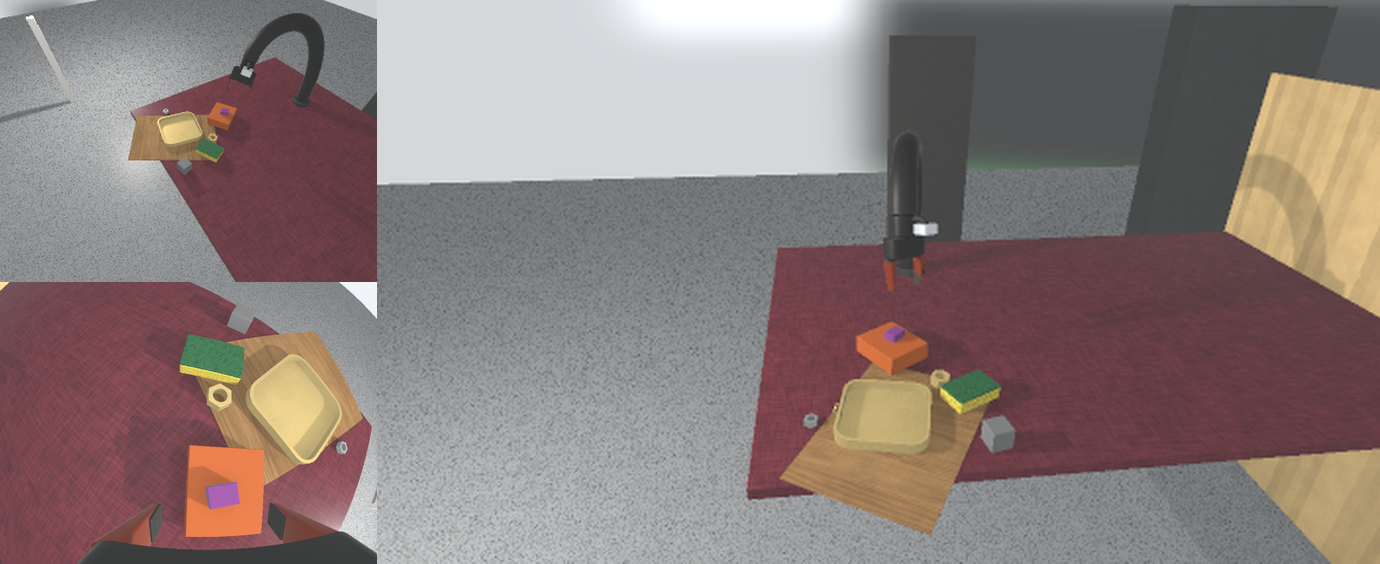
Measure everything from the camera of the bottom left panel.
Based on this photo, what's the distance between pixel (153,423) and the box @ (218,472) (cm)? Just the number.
13.3
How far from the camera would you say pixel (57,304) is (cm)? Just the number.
37.8
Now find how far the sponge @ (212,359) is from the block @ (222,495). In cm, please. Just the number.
21.9
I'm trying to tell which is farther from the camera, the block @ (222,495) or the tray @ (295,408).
tray
